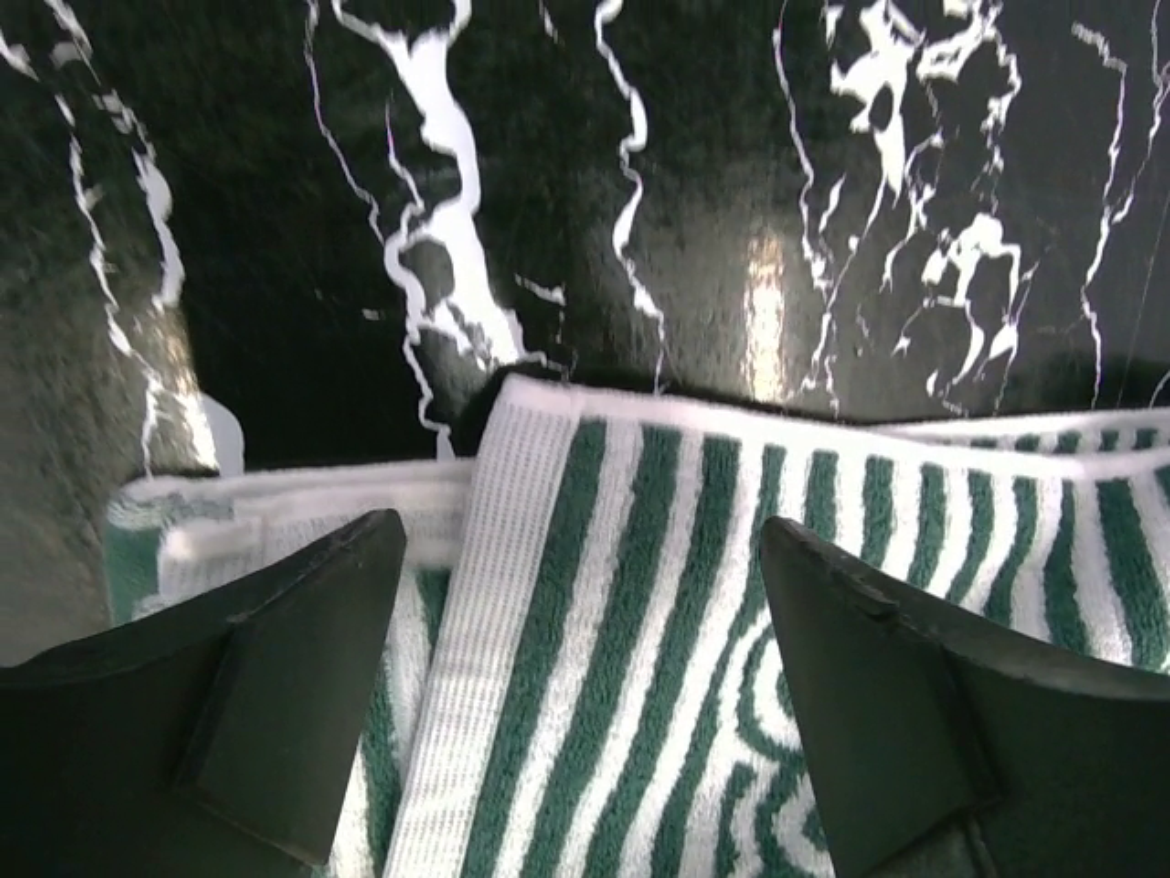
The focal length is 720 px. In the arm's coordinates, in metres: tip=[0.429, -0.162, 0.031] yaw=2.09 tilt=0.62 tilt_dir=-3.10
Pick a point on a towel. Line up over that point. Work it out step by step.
Towel: pixel (607, 730)
Where the gripper would land: (570, 526)
Offset right in the image ≈ 0.007 m
Offset up in the image ≈ -0.050 m
Image right, in the arm's axes = (cos(yaw), sin(yaw)) = (cos(2.09), sin(2.09)) = (-0.496, 0.868)
Image up, in the arm's axes = (-sin(yaw), cos(yaw)) = (-0.868, -0.496)
Move = offset right × image right + offset up × image up = 0.007 × (-0.496, 0.868) + (-0.050) × (-0.868, -0.496) = (0.040, 0.031) m
Target = tip + move = (0.429, -0.162) + (0.040, 0.031) = (0.469, -0.131) m
Length of the move = √(0.040² + 0.031²) = 0.051 m
Lined up already (within 0.02 m)? 0.051 ≥ 0.02, so no
